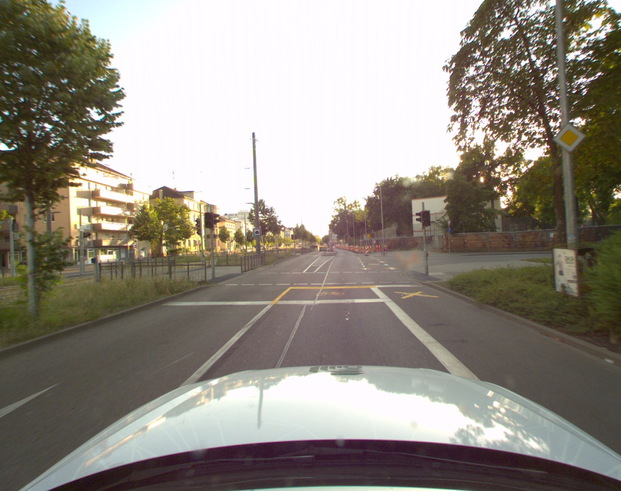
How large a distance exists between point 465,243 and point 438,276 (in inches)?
996

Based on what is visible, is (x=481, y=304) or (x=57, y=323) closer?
(x=57, y=323)

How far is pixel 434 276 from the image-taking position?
45.5ft

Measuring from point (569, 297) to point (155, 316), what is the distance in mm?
8486

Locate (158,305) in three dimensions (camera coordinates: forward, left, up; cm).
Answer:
(883, 395, -156)

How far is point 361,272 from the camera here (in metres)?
17.5

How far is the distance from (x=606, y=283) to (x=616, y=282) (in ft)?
0.59

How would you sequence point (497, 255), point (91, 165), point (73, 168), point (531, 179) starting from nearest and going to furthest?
1. point (73, 168)
2. point (91, 165)
3. point (531, 179)
4. point (497, 255)

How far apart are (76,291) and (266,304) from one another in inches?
210

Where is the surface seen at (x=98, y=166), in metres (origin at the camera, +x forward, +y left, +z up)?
(8.10, 5.03, 1.87)

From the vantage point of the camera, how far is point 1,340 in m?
5.40

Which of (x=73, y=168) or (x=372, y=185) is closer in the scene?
(x=73, y=168)

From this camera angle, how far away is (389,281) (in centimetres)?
1297

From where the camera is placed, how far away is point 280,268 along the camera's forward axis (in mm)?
21673

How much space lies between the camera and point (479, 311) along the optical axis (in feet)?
22.1

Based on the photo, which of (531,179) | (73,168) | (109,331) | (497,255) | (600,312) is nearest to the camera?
(600,312)

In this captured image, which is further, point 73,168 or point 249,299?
point 249,299

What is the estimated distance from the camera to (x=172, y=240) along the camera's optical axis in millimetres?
76353

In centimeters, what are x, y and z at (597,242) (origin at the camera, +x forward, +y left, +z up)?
(618, -581, 5)

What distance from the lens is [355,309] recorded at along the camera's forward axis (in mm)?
7494

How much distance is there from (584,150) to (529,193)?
228 cm

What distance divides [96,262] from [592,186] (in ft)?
92.0

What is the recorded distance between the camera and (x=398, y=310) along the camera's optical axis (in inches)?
285
